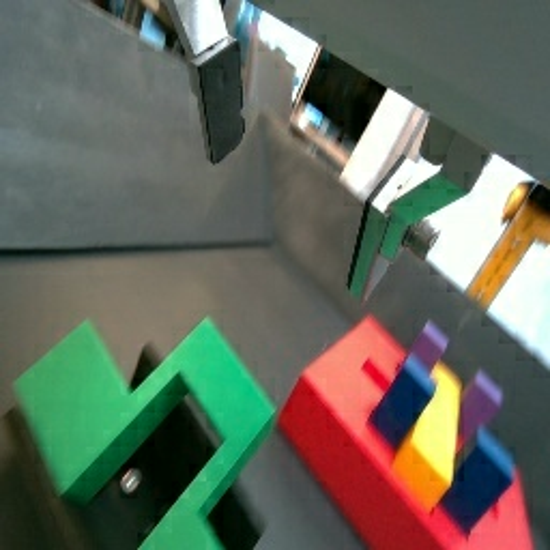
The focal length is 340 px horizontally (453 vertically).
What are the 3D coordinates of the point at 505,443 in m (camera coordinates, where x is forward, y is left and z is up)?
(0.481, -0.344, -0.184)

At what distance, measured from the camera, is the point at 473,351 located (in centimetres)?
51.0

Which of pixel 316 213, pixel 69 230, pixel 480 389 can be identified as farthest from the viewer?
pixel 316 213

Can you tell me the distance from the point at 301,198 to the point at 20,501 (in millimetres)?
542

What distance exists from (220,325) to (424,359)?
0.822 ft

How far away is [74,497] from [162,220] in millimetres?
293

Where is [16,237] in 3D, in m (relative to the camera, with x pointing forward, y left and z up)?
(0.288, 0.220, 0.024)

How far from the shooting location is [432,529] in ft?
0.849

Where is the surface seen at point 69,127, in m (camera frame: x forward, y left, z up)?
(0.339, 0.204, 0.113)

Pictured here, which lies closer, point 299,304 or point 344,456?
point 344,456

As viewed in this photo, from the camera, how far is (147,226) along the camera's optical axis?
1.340 ft

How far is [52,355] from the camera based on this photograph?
19.5 centimetres

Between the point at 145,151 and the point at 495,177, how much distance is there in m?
1.799

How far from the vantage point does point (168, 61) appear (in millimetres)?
468

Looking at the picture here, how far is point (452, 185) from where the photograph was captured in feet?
0.313

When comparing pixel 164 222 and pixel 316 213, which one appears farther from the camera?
pixel 316 213

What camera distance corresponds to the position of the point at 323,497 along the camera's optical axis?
0.300m

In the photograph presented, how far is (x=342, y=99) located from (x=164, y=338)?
2.963m

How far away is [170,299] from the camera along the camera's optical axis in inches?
14.59

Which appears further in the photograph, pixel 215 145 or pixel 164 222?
pixel 164 222

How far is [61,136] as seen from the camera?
0.331 meters

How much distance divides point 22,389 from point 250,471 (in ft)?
0.554

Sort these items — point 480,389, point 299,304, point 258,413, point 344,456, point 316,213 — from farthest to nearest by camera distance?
point 316,213 → point 299,304 → point 480,389 → point 344,456 → point 258,413
